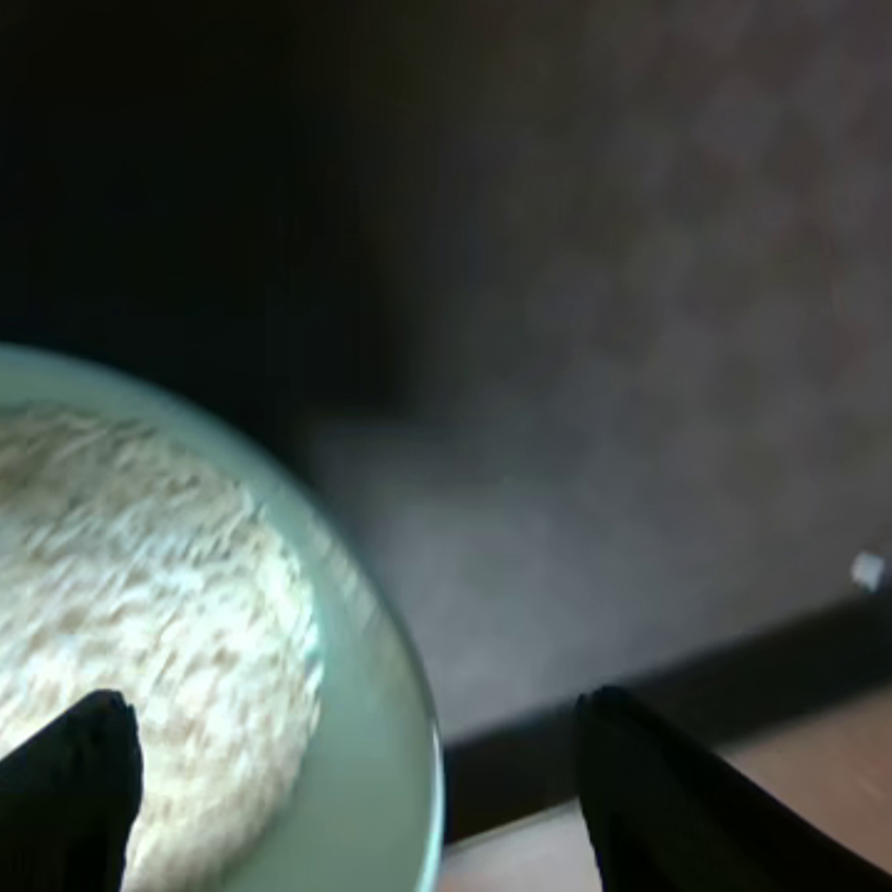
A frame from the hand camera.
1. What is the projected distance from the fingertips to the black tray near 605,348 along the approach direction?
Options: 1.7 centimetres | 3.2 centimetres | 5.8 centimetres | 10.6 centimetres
5.8 centimetres
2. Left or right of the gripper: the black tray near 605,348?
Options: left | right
right
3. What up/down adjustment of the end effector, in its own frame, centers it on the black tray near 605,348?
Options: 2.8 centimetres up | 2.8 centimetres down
2.8 centimetres up
